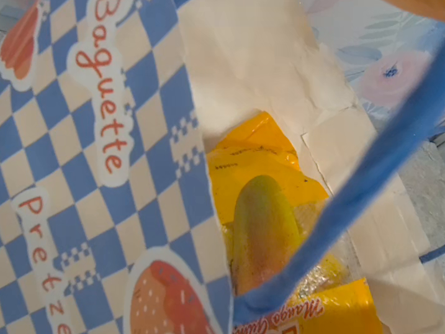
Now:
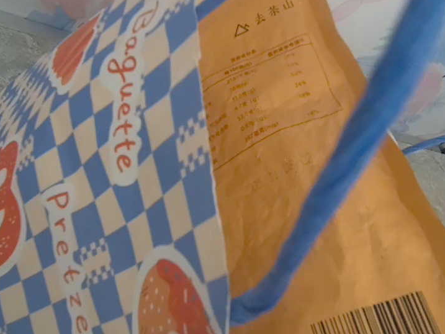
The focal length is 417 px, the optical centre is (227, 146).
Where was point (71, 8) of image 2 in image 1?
hidden
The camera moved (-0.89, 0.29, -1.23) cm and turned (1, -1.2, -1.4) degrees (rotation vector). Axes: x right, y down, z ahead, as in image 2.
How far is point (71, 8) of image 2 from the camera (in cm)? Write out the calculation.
Match in image 1: hidden, so can't triangulate
Estimated depth: about 49.5 cm
